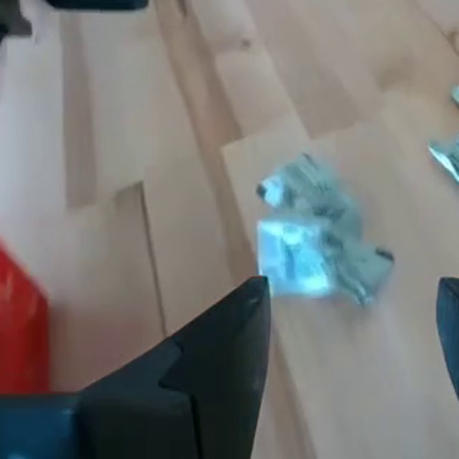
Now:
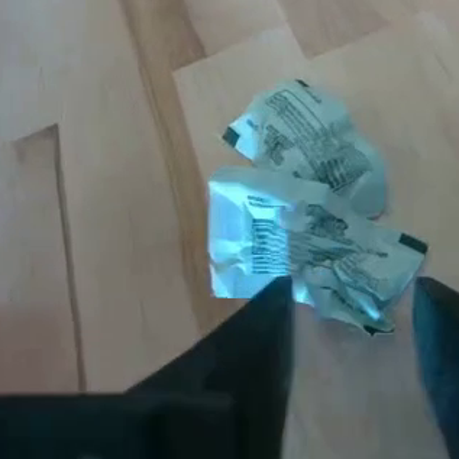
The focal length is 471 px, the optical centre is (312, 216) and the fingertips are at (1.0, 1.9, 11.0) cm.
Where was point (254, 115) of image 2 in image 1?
[276, 177]
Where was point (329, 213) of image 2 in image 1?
[332, 236]
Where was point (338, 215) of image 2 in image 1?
[337, 237]
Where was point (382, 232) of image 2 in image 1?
[364, 246]
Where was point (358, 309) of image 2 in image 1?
[354, 288]
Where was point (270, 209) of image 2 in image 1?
[296, 236]
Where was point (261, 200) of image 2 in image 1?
[291, 231]
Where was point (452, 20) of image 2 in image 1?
[404, 114]
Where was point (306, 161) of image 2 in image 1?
[309, 205]
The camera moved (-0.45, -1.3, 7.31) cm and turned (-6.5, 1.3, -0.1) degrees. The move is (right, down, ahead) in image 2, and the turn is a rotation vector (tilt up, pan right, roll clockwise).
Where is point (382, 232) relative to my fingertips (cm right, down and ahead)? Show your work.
Match in image 1: (364, 246)
Lens distortion: small
Without the rotation = (364, 246) rotated by (6.5, -1.3, 0.1) degrees = (353, 193)
Shift in y = 193 - 232 = -39 px
Pixels from centre = 193 - 216 = -23 px
Depth = (focal length * move down - pixels from centre * move ahead) / shift = (471 * (-1.3) - (-23) * 7.31) / (-39) = (-612.3 - (-168.13)) / (-39) = -444.17 / (-39) = 11.4 cm
Right of the camera = (x - centre x) * depth / focal length = (382 - 312) * 11.4 / 471 = 1.7 cm
Down from the camera = (y - centre y) * depth / focal length = (232 - 216) * 11.4 / 471 = 0.4 cm
Offset = (right, down, depth) - fingertips = (1.7, 0.4, 11.4) - (1.0, 1.9, 11.0) = (0.7, -1.5, 0.4) cm
Between the fingers? maybe
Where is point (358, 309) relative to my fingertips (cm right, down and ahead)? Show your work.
Match in image 1: (354, 288)
Lens distortion: small
Without the rotation = (354, 288) rotated by (6.5, -1.3, 0.1) degrees = (343, 234)
Shift in y = 234 - 309 = -75 px
Pixels from centre = 234 - 216 = 18 px
Depth = (focal length * move down - pixels from centre * move ahead) / shift = (471 * (-1.3) - 18 * 7.31) / (-75) = (-612.3 - 131.58) / (-75) = -743.88 / (-75) = 9.9 cm
Right of the camera = (x - centre x) * depth / focal length = (358 - 312) * 9.9 / 471 = 1.0 cm
Down from the camera = (y - centre y) * depth / focal length = (309 - 216) * 9.9 / 471 = 2.0 cm
Offset = (right, down, depth) - fingertips = (1.0, 2.0, 9.9) - (1.0, 1.9, 11.0) = (0.0, 0.1, -1.1) cm
Between the fingers? yes
